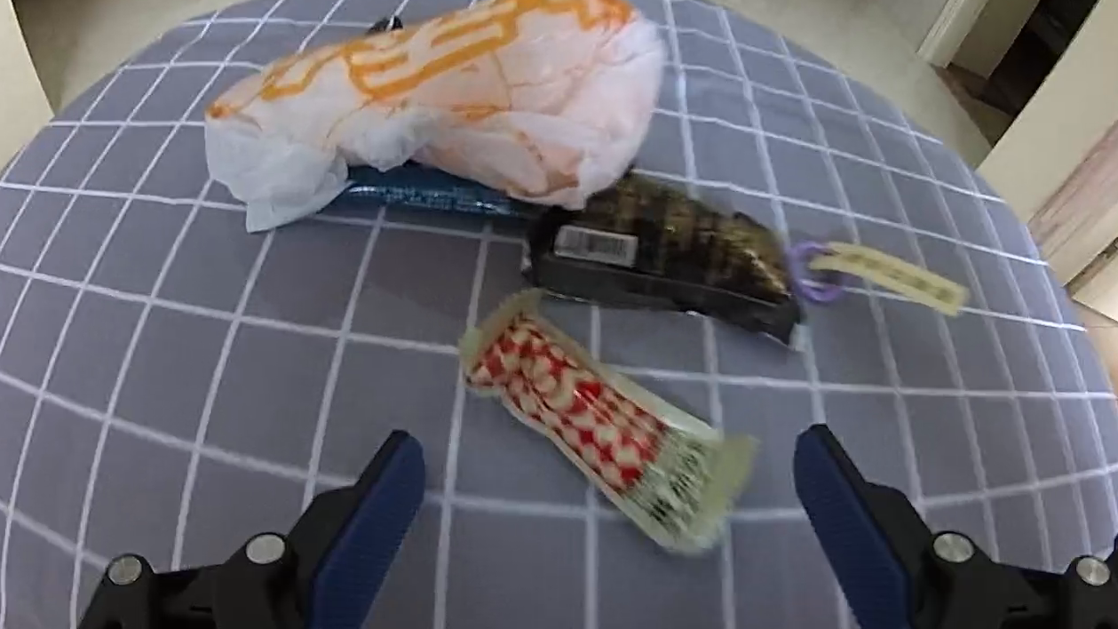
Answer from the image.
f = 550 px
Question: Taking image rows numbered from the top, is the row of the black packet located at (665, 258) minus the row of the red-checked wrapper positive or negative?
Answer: negative

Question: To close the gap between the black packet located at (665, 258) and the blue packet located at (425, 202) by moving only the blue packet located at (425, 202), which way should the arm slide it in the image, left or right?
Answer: right

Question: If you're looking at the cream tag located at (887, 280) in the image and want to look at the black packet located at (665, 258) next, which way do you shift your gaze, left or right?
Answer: left

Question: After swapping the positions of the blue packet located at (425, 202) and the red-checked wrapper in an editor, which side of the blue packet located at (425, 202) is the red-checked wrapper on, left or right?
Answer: left

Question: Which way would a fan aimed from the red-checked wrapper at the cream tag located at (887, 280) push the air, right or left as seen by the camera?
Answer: right

